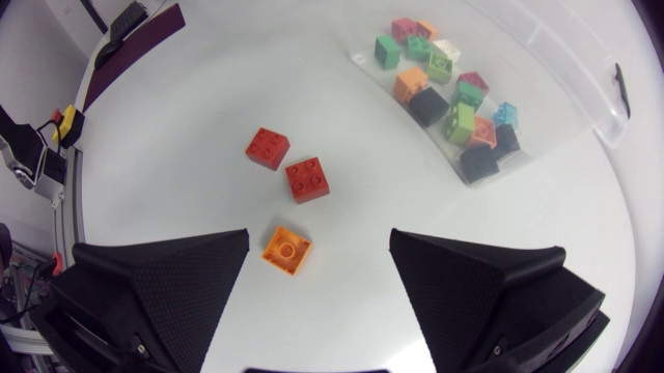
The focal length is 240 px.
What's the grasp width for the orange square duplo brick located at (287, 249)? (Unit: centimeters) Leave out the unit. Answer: 3.3
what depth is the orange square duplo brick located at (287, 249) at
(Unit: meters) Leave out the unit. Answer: 0.189
